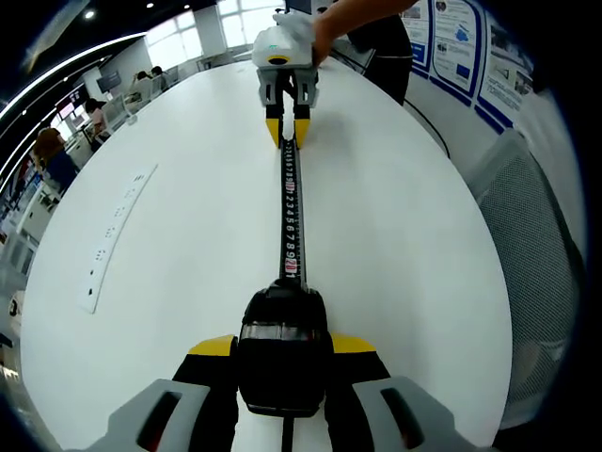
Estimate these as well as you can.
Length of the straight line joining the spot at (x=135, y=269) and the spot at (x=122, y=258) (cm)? 4.1 centimeters.
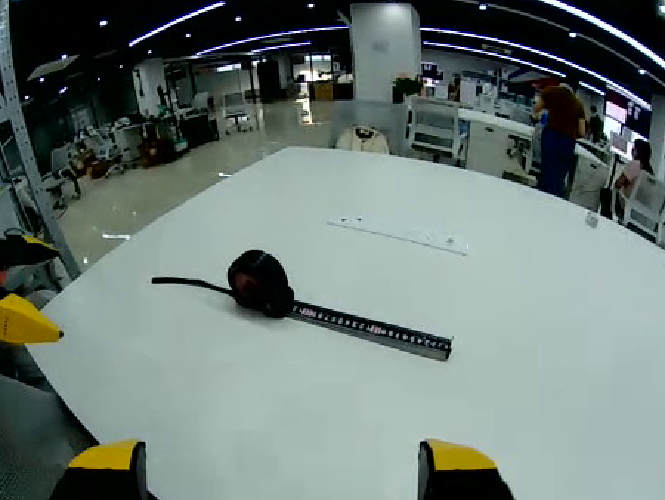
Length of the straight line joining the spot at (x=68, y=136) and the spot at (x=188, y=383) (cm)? 617.8 centimeters.
